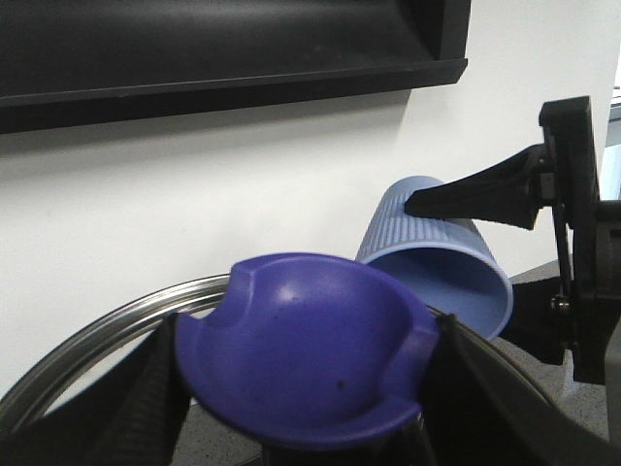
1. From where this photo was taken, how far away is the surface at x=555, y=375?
The depth is 524mm.
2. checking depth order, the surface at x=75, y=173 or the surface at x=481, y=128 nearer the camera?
The surface at x=75, y=173, I think.
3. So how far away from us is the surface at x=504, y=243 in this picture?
The camera is 683mm from the surface at x=504, y=243.
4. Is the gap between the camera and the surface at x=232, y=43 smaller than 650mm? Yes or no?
yes
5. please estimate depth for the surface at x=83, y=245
The surface at x=83, y=245 sits about 395mm away.
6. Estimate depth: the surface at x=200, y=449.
Looks like 448mm.
